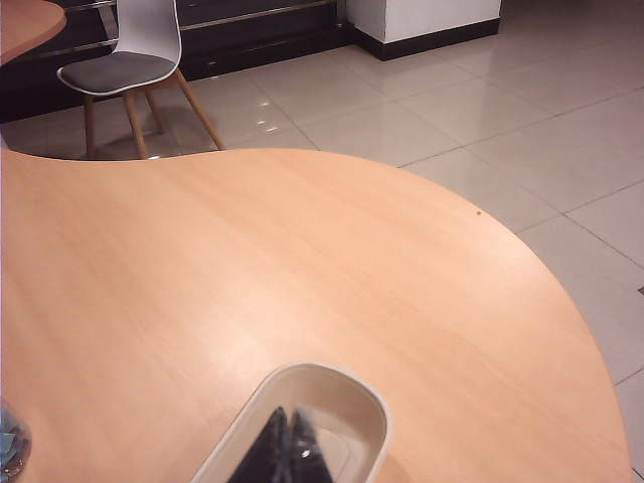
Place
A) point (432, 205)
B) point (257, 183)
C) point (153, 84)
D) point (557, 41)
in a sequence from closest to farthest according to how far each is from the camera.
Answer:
point (432, 205)
point (257, 183)
point (153, 84)
point (557, 41)

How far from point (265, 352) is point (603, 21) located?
3.869 metres

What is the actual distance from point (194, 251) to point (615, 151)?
207.5 cm

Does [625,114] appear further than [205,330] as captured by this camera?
Yes

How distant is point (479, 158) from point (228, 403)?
1.869m

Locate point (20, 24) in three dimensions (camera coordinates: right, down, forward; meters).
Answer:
(-0.963, -0.675, 1.427)

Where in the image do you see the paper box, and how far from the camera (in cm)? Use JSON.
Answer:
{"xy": [331, 397], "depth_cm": 40.1}

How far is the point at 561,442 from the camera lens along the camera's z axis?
378 millimetres

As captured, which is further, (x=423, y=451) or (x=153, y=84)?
(x=153, y=84)

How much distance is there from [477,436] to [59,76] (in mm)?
1993

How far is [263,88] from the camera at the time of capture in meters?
2.754

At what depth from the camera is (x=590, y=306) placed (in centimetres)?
139.7

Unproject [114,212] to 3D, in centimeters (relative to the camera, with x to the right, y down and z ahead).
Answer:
(-30.2, -3.9, 65.1)

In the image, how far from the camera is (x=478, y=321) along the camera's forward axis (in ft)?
1.554

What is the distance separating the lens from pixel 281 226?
60.7 cm

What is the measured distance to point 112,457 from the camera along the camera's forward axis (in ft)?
1.274

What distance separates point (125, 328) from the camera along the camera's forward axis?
49.2cm

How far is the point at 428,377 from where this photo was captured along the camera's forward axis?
429mm
